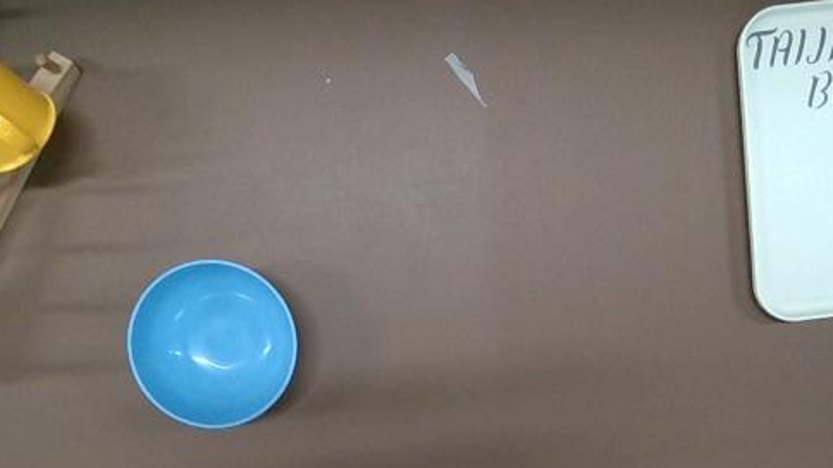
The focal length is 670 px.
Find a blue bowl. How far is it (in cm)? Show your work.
Position in the image: (212, 343)
Opposite edges: (128, 344), (298, 344)
Size in the image = 298 - 128 = 170 px
True size: about 13.4 cm
Depth = focal length * true size / size in the image = 670 * 13.4 / 170 = 52.8 cm
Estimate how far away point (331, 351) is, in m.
0.578
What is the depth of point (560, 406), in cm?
58.3
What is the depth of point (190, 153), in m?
0.565
